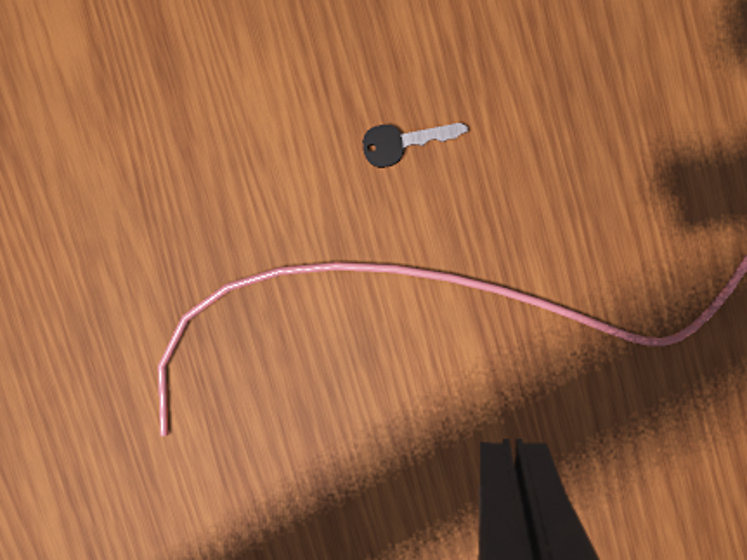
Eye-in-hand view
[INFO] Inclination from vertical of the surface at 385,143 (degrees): 90 deg
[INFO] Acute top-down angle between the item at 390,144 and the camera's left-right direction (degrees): 10 deg
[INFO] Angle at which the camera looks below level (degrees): 81 deg
